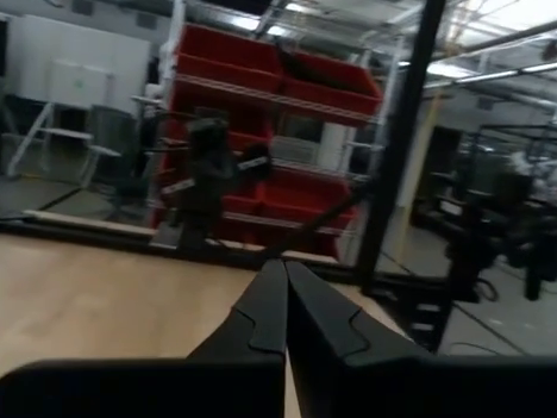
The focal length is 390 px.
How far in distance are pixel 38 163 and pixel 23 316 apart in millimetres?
4526

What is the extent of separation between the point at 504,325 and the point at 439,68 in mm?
3180

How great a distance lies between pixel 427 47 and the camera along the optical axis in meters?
0.734

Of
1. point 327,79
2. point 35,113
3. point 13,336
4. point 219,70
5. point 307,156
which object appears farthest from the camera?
point 35,113

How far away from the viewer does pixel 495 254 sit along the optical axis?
87.7 centimetres

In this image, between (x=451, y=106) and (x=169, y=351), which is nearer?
(x=169, y=351)

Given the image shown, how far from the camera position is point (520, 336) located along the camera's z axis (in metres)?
2.946

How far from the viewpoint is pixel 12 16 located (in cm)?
409.3

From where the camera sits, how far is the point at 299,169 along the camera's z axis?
8.196 feet

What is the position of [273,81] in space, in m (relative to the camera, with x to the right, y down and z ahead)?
(-0.031, -0.655, 1.990)

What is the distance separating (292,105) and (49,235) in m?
1.582

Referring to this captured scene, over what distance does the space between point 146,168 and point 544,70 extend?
4645mm

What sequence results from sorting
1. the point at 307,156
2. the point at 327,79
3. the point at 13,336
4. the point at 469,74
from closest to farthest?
the point at 13,336
the point at 327,79
the point at 307,156
the point at 469,74

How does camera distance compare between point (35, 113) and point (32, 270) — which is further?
point (35, 113)

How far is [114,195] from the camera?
10.315 feet

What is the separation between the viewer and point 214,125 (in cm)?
61.3

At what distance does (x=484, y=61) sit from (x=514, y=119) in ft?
2.672

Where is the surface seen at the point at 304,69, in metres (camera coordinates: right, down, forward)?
(0.133, -0.747, 2.086)

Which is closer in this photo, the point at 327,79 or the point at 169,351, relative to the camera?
the point at 169,351

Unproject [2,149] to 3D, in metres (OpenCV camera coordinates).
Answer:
(-3.072, -0.664, 4.085)

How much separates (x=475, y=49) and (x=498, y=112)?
0.823 m

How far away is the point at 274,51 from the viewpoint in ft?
6.646

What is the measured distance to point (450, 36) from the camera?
183.39 inches
